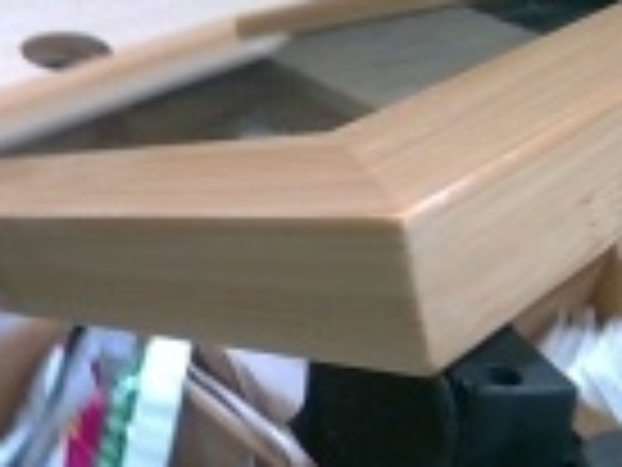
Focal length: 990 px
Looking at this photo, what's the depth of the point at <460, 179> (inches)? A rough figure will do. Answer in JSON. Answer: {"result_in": 3}
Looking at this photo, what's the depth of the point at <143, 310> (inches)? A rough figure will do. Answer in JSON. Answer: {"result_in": 4}
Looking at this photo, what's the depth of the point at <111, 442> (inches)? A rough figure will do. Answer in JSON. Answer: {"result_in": 8}
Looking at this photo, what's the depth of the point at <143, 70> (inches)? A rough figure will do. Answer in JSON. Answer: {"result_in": 13}
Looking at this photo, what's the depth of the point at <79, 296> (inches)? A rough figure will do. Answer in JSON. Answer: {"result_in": 4}
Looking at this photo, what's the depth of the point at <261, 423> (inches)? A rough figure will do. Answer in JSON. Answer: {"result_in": 9}
